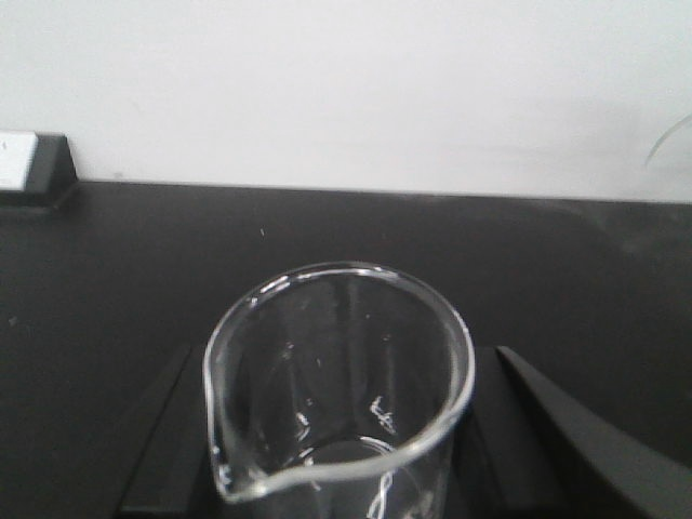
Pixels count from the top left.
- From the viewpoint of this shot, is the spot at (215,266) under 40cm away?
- no
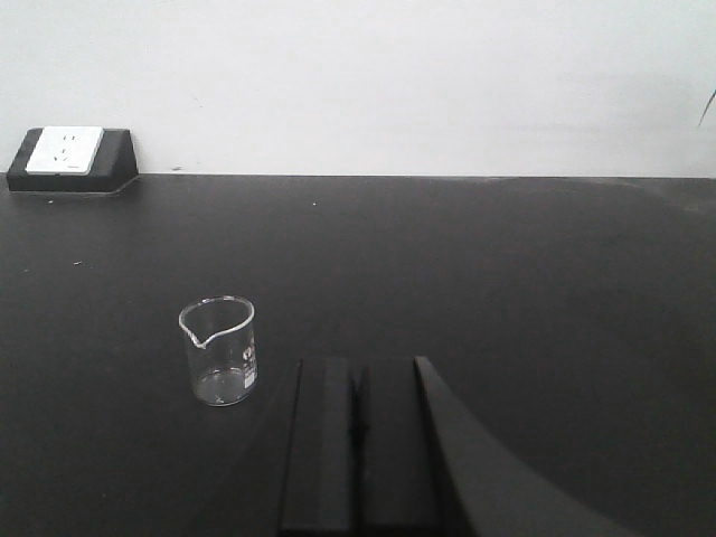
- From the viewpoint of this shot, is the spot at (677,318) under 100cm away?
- yes
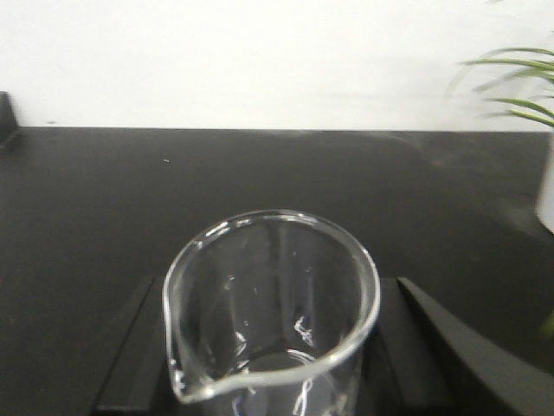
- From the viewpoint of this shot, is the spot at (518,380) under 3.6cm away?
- no
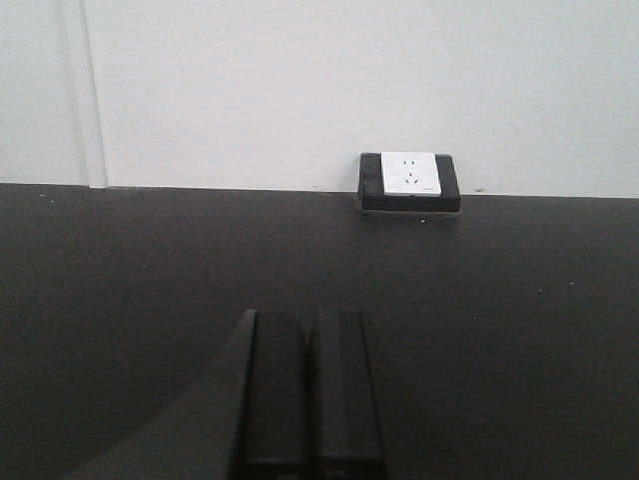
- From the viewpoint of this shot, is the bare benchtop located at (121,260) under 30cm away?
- no
